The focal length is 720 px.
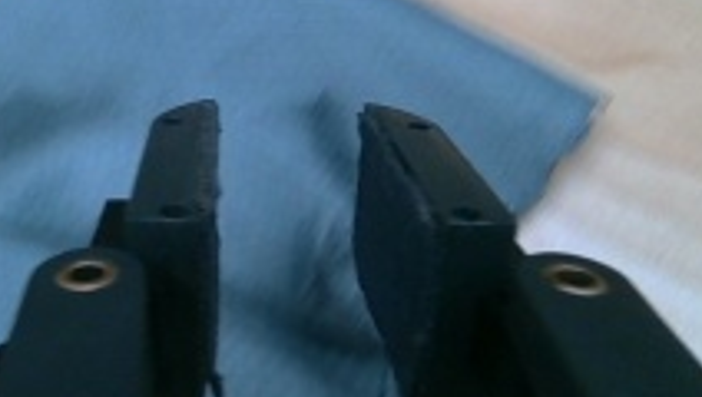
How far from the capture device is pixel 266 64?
0.488 feet

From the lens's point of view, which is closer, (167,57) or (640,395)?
(640,395)

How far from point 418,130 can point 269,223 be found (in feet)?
0.139

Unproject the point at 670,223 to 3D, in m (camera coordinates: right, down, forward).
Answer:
(0.058, 0.004, 0.146)

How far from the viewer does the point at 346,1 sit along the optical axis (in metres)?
0.157

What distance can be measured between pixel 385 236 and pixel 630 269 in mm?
72

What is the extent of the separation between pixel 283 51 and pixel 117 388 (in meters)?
0.106

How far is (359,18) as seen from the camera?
156 millimetres

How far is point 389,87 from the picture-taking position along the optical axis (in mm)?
150

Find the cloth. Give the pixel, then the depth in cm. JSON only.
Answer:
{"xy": [193, 28], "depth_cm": 15.4}

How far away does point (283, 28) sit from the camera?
15.2 cm

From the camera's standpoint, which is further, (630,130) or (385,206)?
(630,130)

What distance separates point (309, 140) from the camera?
0.449ft

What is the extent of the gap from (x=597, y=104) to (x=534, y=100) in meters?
0.012

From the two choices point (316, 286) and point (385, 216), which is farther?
point (316, 286)

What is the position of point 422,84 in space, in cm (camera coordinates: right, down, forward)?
(1.4, -2.4, 15.3)

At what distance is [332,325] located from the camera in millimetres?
119

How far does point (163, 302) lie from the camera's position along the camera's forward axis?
71 mm
